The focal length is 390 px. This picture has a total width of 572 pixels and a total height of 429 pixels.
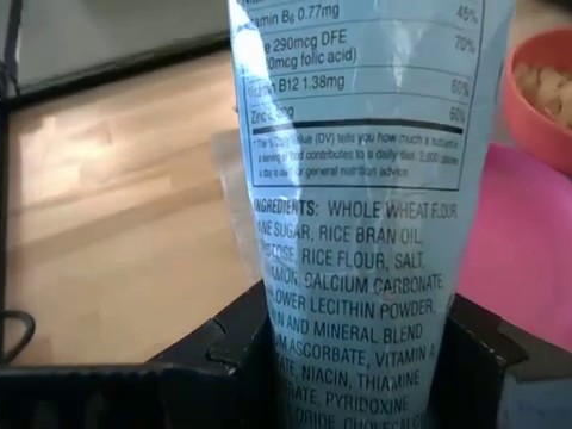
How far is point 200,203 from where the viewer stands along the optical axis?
0.361 meters

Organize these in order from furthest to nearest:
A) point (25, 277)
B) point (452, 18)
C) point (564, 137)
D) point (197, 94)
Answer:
point (197, 94) → point (25, 277) → point (564, 137) → point (452, 18)

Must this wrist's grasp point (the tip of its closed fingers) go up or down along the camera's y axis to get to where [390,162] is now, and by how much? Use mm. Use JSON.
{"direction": "up", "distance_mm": 28}

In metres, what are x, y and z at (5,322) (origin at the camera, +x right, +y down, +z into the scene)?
(-0.222, 0.086, 0.317)

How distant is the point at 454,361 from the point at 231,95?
16.07 inches

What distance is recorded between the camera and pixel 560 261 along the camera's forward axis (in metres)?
0.277

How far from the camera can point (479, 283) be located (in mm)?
290

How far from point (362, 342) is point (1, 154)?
470mm

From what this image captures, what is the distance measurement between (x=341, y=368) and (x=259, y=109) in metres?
0.045

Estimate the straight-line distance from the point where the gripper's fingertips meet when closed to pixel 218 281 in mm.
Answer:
224

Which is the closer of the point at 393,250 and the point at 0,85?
the point at 393,250

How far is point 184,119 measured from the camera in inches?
16.57

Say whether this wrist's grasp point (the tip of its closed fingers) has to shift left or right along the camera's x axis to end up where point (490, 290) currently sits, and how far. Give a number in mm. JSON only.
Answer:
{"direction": "right", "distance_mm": 140}

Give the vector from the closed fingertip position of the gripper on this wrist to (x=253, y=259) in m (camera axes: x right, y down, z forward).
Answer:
(-0.044, 0.017, 0.217)

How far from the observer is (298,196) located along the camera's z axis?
0.061m

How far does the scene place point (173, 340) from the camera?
0.296 m

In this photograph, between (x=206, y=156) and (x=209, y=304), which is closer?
(x=209, y=304)

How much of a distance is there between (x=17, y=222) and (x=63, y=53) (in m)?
0.232

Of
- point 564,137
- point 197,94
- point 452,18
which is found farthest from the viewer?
point 197,94

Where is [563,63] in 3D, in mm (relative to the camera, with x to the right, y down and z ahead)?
(262, -143, 347)

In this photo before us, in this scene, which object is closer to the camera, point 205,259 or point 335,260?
point 335,260

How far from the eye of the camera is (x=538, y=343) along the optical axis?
0.204 feet

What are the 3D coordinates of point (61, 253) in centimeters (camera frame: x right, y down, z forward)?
(-19.5, 3.4, 34.6)

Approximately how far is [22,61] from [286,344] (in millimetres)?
551

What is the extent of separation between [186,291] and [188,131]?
17.7cm

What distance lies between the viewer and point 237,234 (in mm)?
339

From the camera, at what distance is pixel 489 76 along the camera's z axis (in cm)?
5.9
